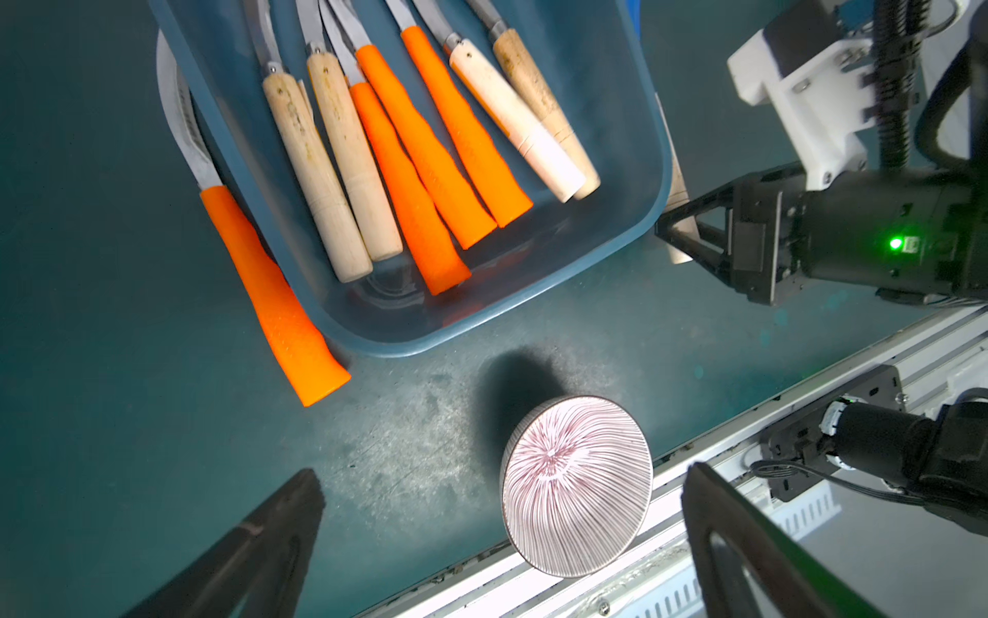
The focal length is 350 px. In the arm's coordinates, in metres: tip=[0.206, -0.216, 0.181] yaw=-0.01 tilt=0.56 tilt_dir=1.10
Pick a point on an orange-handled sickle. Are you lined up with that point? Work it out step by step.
Orange-handled sickle: pixel (269, 291)
Where the gripper would land: (430, 378)
Offset right in the image: about -0.104 m
Offset up in the image: about 0.061 m
Image right, in the arm's axes = (cos(yaw), sin(yaw)) = (cos(-0.01), sin(-0.01)) = (1.000, -0.010)
Image up, in the arm's axes = (-sin(yaw), cos(yaw)) = (0.010, 1.000)
Move = offset right * image right + offset up * image up = -0.104 * (1.000, -0.010) + 0.061 * (0.010, 1.000) = (-0.103, 0.062) m
Goal = tip + move = (0.206, -0.216) + (-0.103, 0.062) = (0.103, -0.154) m
Length of the move = sqrt((-0.103)^2 + 0.062^2) = 0.120 m
Lined up (within 0.02 m)? 0.120 >= 0.02, so no
